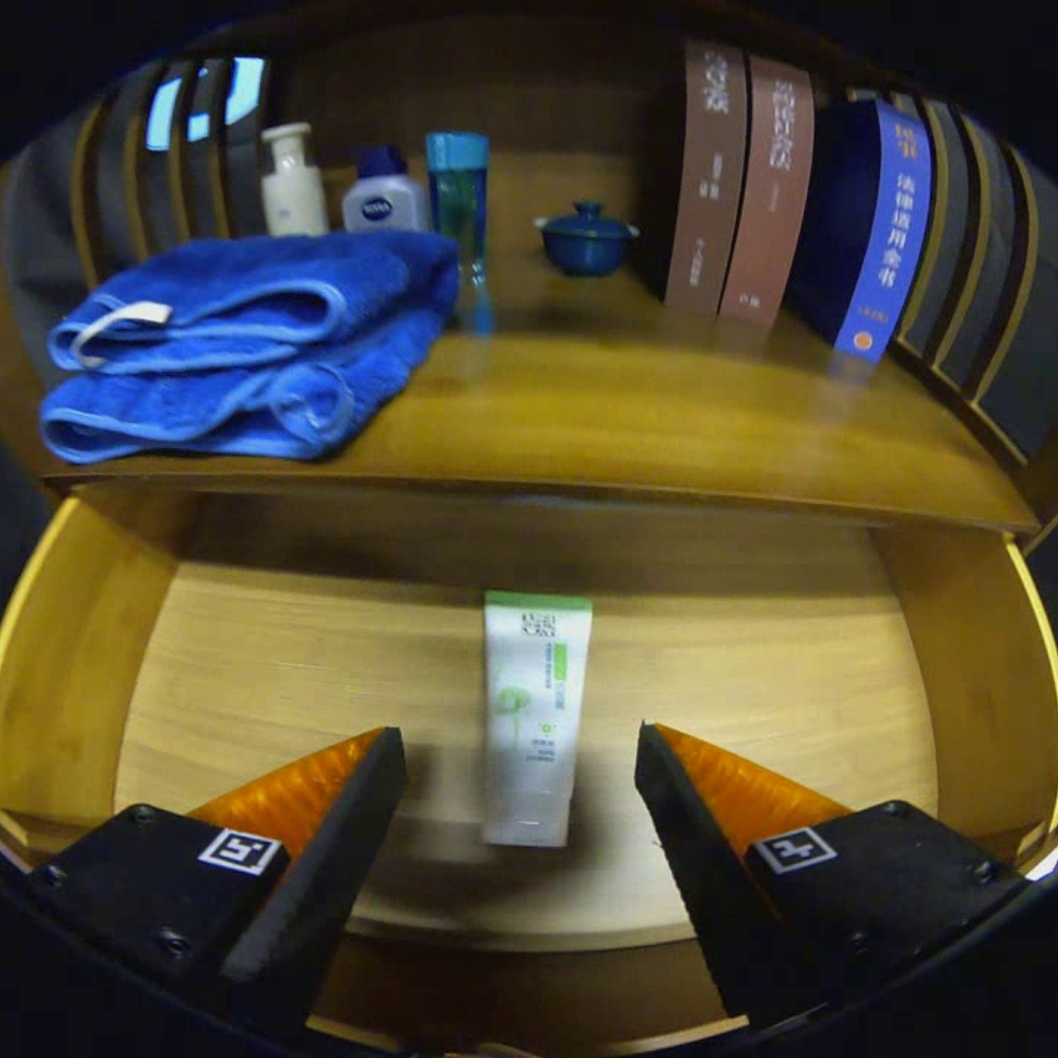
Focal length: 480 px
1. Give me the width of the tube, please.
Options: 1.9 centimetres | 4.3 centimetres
4.3 centimetres
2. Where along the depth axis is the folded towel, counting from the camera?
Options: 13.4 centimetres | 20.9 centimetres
13.4 centimetres
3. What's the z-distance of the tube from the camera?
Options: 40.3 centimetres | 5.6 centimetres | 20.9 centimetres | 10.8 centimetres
20.9 centimetres
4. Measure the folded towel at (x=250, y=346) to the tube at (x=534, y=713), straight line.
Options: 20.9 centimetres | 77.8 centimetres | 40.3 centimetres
20.9 centimetres
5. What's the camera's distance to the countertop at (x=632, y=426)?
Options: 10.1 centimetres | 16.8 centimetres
16.8 centimetres
